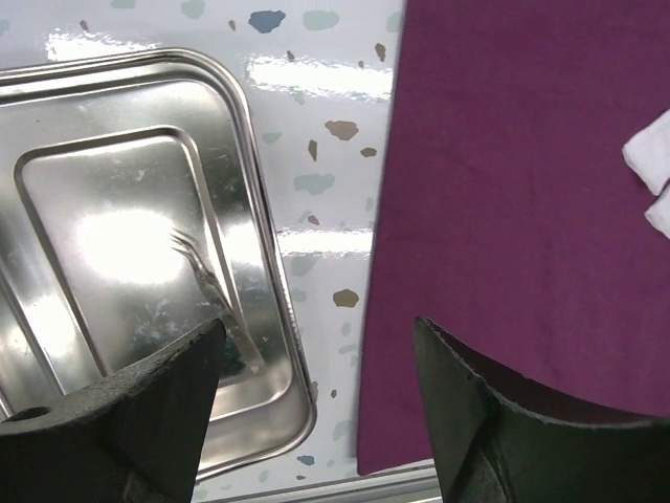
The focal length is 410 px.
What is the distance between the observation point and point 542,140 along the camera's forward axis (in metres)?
0.288

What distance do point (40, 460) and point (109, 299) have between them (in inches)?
8.53

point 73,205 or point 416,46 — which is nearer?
point 73,205

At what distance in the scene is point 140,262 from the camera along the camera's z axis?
245 millimetres

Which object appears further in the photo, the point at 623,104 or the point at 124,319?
the point at 623,104

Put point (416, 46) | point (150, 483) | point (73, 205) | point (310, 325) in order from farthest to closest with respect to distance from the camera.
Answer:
point (310, 325) > point (416, 46) > point (73, 205) > point (150, 483)

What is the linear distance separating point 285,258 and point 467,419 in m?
0.193

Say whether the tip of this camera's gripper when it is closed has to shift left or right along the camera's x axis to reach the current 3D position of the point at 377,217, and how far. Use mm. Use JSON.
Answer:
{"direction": "right", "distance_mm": 32}

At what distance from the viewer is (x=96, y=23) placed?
0.203 meters

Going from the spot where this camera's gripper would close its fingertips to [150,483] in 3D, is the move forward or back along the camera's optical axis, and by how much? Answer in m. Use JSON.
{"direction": "back", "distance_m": 0.062}

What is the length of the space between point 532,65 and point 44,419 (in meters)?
0.308

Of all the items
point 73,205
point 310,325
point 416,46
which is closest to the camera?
point 73,205

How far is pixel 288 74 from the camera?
23.4 cm

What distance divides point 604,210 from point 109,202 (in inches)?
13.90

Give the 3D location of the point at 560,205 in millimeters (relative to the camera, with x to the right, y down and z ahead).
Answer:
(167, -37, 309)

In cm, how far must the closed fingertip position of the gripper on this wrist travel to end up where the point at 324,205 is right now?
12.8

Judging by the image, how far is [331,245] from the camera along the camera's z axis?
0.273 m

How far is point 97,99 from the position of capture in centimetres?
21.3

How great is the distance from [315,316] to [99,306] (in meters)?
0.136

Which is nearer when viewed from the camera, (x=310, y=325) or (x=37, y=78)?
(x=37, y=78)

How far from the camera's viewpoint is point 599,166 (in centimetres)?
30.7

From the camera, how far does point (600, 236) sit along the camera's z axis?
0.328 metres

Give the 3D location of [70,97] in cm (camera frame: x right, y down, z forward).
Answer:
(-14.1, -8.2, 21.0)

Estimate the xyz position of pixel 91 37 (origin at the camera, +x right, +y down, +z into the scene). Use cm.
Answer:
(-12.7, -11.0, 20.4)

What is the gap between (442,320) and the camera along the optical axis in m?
0.313

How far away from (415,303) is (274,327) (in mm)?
104

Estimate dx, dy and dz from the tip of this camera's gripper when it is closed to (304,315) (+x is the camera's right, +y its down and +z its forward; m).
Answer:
(-0.018, 0.018, 0.137)
